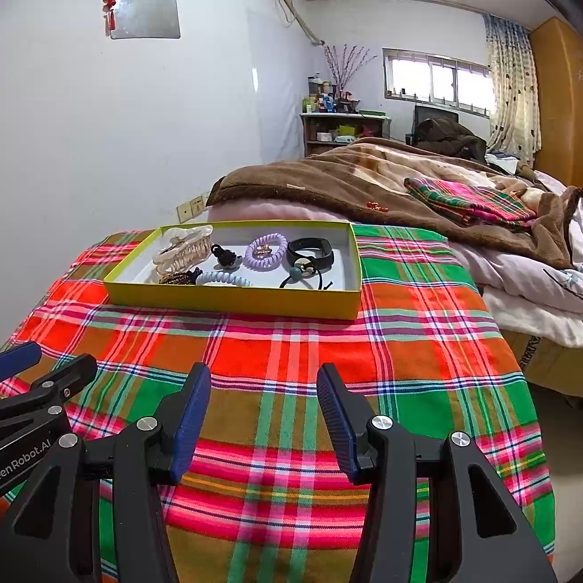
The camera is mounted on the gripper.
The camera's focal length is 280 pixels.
### the purple coil @ (x=264, y=264), width
My estimate is 5.4 centimetres.

### how far apart the purple coil @ (x=264, y=264) and the plaid cloth @ (x=264, y=505)
It's about 24.6 centimetres.

